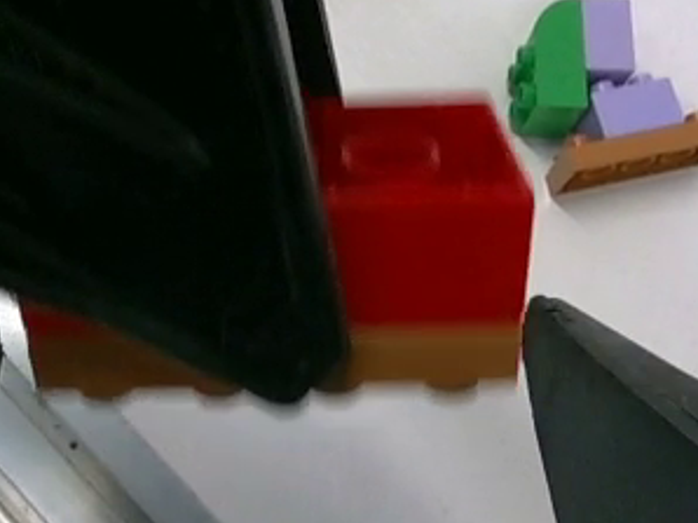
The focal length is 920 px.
distance camera the spot at pixel (666, 345)
(in cm)
Answer:
around 36.0 cm
distance camera the spot at pixel (668, 388)
(in cm)
Answer:
around 10.6 cm
distance camera the spot at pixel (251, 432)
(in cm)
Answer:
around 34.5 cm
distance camera the spot at pixel (488, 437)
(in cm)
Answer:
around 34.8 cm
distance camera the spot at pixel (420, 479)
(in cm)
Answer:
around 34.4 cm
distance camera the spot at pixel (612, 352)
(in cm)
Answer:
around 11.9 cm
What's the distance to the spot at pixel (38, 488) from the camera position? (in cm)
Answer:
around 34.5 cm
Can you measure the spot at pixel (420, 479) to the spot at pixel (38, 488)? (in cm)
Answer:
around 14.3 cm
